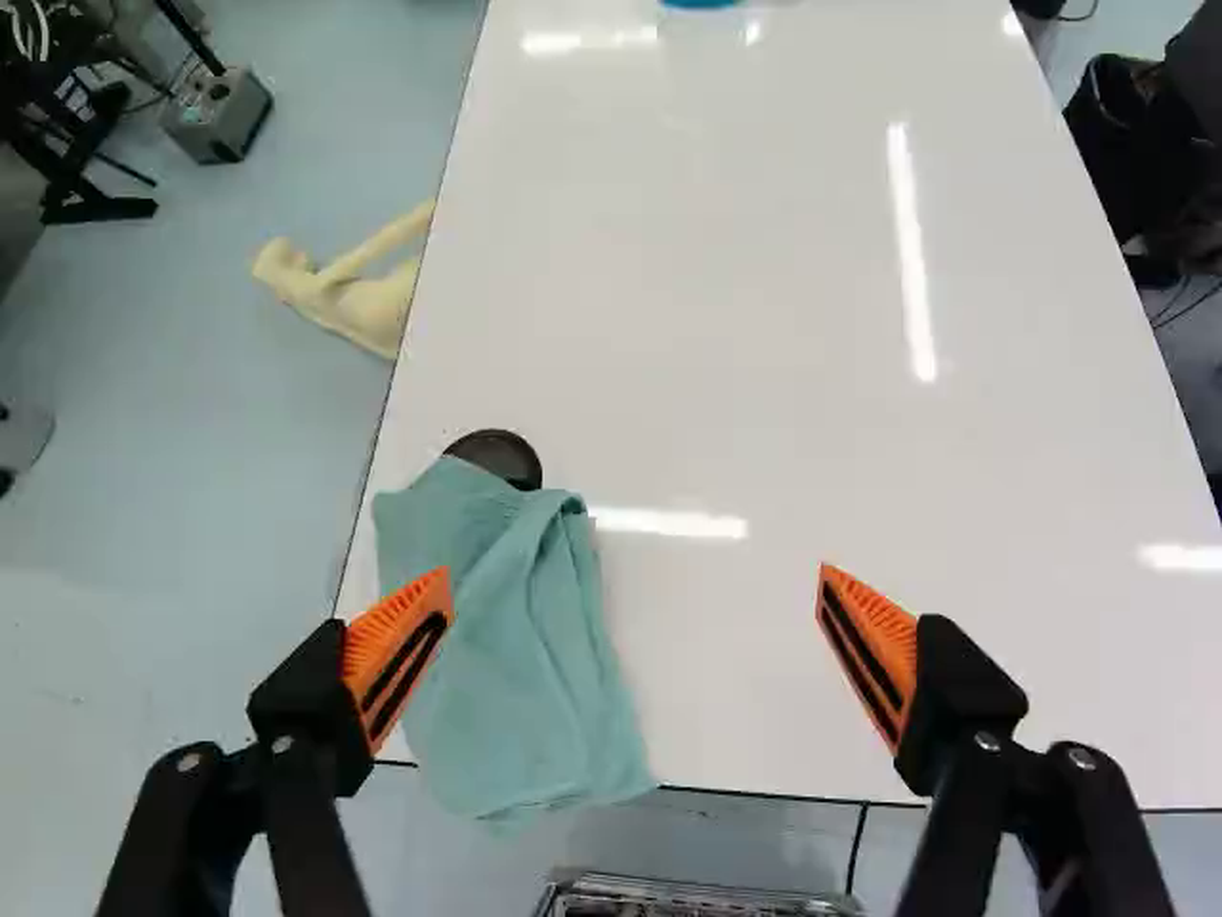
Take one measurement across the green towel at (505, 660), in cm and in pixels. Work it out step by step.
Actual size ≈ 23.4 cm
Edges: (451, 443), (542, 809)
Apparent size = √((542 - 451)² + (809 - 443)²) = 377 px
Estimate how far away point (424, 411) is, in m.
0.35
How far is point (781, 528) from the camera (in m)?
0.30
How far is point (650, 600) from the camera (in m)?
0.29
